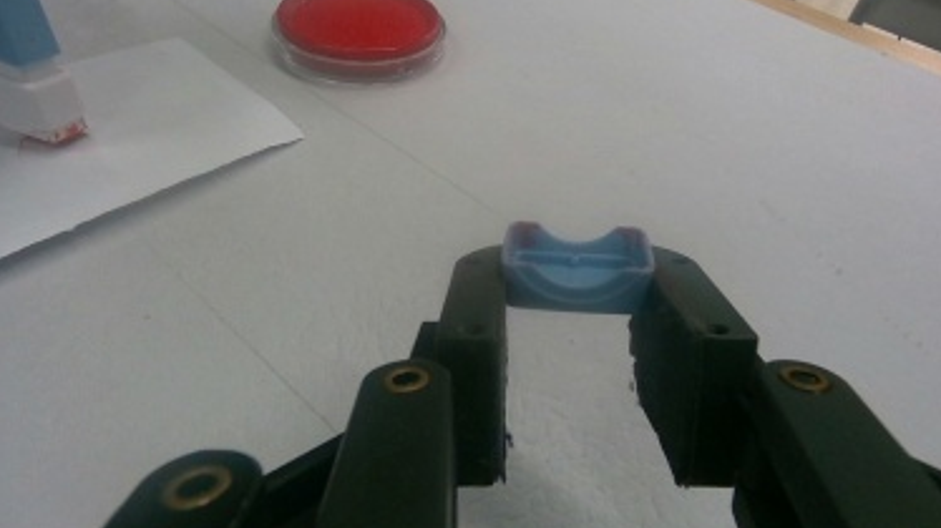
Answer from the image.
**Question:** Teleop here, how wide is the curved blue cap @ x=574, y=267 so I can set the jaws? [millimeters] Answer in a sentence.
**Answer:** Edge to edge, the curved blue cap @ x=574, y=267 spans 10mm.

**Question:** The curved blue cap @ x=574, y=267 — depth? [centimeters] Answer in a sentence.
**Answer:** The curved blue cap @ x=574, y=267 sits 8.1cm from the camera.

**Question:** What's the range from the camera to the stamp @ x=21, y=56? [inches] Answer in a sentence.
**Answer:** The stamp @ x=21, y=56 appears at a camera distance of 6.4in.

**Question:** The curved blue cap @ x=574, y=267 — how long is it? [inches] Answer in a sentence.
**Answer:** From one end to the other, the curved blue cap @ x=574, y=267 is roughly 0.9in.

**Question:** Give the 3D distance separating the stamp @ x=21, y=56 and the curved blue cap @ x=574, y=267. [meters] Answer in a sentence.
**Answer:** Going straight from the stamp @ x=21, y=56 to the curved blue cap @ x=574, y=267 covers 0.187m.

